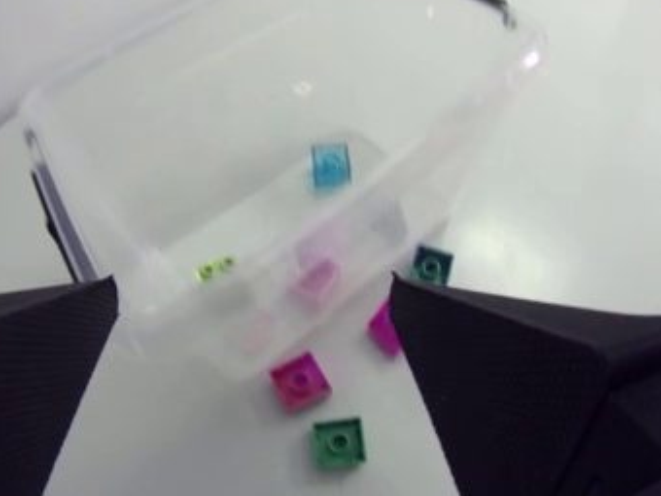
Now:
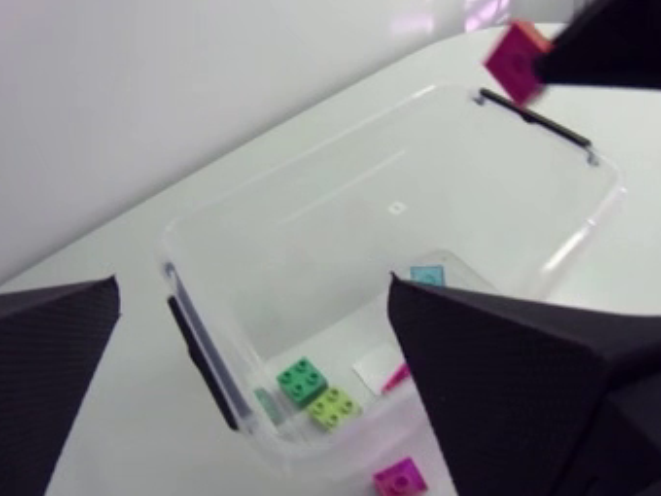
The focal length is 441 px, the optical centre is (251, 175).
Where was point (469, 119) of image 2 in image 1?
out of view
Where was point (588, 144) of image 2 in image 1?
[503, 2]
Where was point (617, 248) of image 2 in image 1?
[547, 141]
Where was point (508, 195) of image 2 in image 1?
[417, 67]
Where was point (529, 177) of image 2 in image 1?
[438, 45]
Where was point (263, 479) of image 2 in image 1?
[157, 380]
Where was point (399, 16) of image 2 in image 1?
out of view
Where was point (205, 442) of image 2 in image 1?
hidden
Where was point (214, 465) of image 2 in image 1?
[108, 366]
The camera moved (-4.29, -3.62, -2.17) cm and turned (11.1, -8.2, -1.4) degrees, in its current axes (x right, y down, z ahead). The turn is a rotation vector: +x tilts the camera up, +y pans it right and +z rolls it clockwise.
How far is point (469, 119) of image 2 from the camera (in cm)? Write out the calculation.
In image 1: out of view, so can't triangulate
Estimated depth ≈ 33.7 cm
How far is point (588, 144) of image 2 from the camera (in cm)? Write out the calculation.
In image 1: (503, 2)
Lens distortion: too large to triangulate
Estimated depth ≈ 24.1 cm
